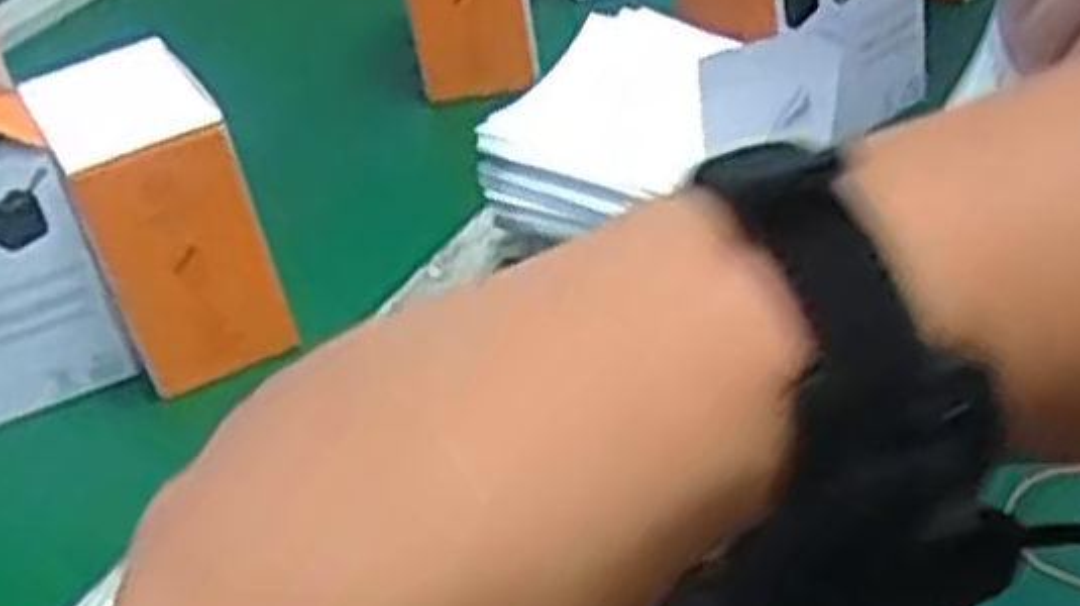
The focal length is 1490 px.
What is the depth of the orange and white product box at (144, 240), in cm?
64.9
